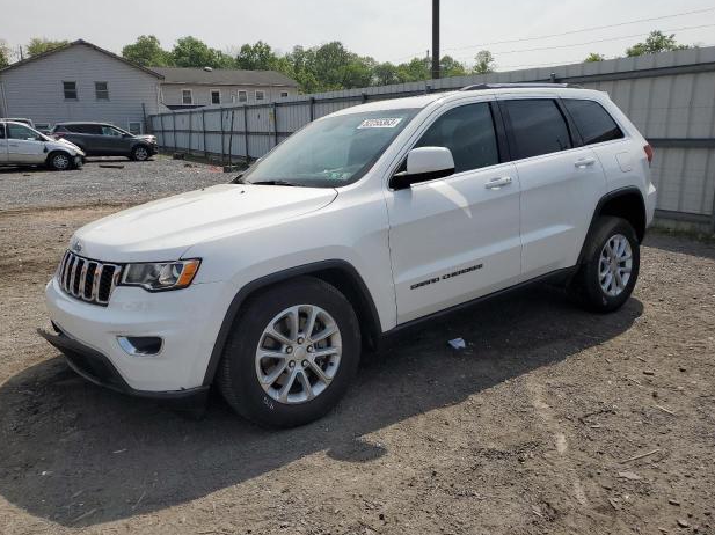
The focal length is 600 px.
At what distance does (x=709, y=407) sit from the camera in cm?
357

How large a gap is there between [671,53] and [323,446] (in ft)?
25.6

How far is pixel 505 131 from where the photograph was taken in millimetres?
4364

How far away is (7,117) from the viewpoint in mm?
36702

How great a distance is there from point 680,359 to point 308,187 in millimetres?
2877

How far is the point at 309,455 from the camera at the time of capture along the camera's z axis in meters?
3.17

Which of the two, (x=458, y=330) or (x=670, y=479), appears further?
(x=458, y=330)

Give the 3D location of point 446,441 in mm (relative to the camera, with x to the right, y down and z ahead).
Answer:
(485, 947, 3282)

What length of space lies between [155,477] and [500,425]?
187 centimetres

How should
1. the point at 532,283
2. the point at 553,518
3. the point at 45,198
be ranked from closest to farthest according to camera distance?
the point at 553,518 < the point at 532,283 < the point at 45,198

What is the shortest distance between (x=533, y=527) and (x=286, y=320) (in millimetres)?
1564

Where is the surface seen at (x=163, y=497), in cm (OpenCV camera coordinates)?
(-92, 109, 288)

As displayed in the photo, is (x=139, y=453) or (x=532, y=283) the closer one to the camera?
(x=139, y=453)

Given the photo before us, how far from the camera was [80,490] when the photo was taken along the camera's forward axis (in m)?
2.95

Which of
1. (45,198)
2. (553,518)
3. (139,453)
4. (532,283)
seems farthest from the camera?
(45,198)

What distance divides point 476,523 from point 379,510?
435 millimetres

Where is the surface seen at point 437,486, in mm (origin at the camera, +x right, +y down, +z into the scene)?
(383, 1050, 2892)

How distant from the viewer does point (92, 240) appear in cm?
336

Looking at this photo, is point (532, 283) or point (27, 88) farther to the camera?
point (27, 88)

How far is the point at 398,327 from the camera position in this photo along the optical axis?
372 cm

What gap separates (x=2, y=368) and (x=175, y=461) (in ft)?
6.41

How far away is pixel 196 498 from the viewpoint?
286cm

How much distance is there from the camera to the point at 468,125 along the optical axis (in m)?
4.19
